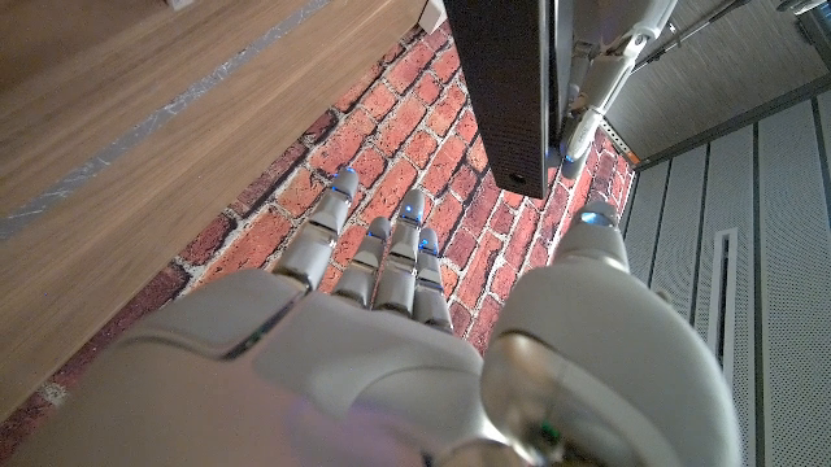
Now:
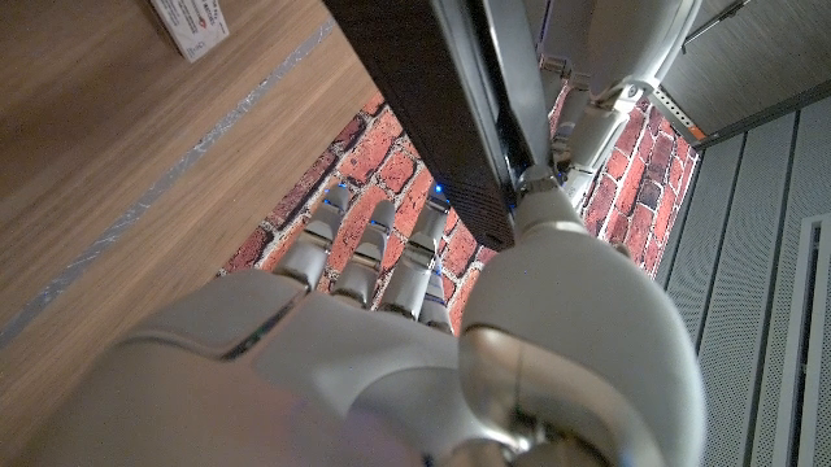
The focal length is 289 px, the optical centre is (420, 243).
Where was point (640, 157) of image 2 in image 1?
[588, 170]
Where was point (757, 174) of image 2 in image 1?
[680, 194]
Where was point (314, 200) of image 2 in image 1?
[283, 190]
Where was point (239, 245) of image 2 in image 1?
[199, 231]
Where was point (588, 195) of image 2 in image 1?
[545, 201]
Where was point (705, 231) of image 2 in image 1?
[642, 243]
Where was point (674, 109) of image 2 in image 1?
[614, 136]
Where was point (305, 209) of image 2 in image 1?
[273, 198]
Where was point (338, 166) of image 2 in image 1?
[308, 158]
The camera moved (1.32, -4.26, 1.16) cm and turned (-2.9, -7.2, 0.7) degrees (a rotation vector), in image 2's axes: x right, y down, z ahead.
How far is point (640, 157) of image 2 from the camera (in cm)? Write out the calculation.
In image 1: (588, 170)
Lens distortion: small
Without the rotation = (588, 170) rotated by (2.9, 7.2, -0.7) degrees = (643, 144)
Disparity in y = 144 - 157 = -13 px
Pixels from centre = 144 - 243 = -99 px
Depth = (focal length * move down - pixels from centre * move ahead) / disparity = (289 * (-4.26) - (-99) * 1.16) / (-13) = (-1231.14 - (-114.84)) / (-13) = -1116.3 / (-13) = 85.9 cm
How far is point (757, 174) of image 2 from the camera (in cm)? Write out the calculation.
In image 1: (680, 194)
Lens distortion: small
Without the rotation = (680, 194) rotated by (2.9, 7.2, -0.7) degrees = (757, 167)
Disparity in y = 167 - 174 = -7 px, too small to triangulate
Depth by eye: about 146.6 cm
